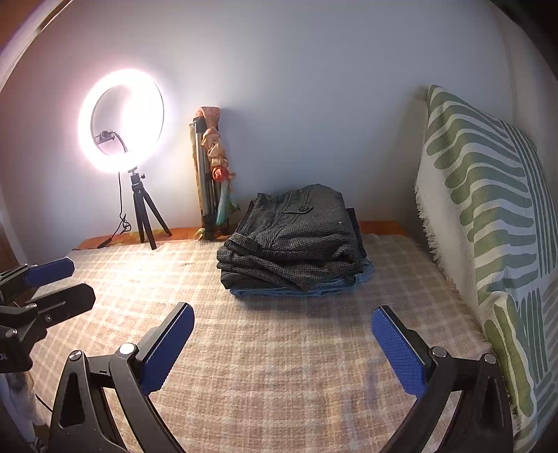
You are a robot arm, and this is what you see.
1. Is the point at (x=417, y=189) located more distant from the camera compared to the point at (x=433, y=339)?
yes
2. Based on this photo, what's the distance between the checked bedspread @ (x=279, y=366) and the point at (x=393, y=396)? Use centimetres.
16.0
